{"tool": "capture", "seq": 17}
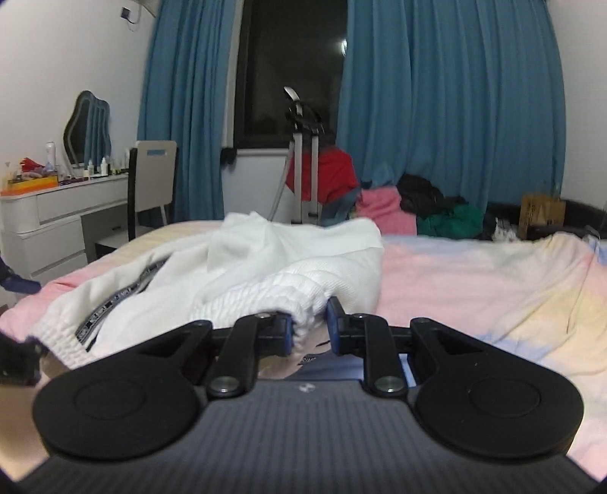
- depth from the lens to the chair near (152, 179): 1.3 metres
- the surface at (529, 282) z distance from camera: 0.4 metres
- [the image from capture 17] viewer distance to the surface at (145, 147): 1.2 metres
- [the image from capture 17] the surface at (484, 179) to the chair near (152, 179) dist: 1.9 metres
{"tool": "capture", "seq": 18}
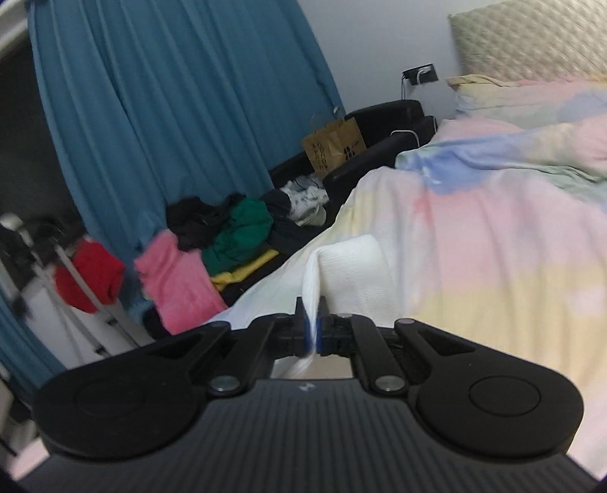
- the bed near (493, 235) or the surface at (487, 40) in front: The bed near (493, 235)
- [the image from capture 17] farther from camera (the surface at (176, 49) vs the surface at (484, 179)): The surface at (176, 49)
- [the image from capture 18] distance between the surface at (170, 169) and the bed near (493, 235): 1.4 metres
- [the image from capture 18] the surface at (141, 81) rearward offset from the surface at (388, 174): 0.5 metres
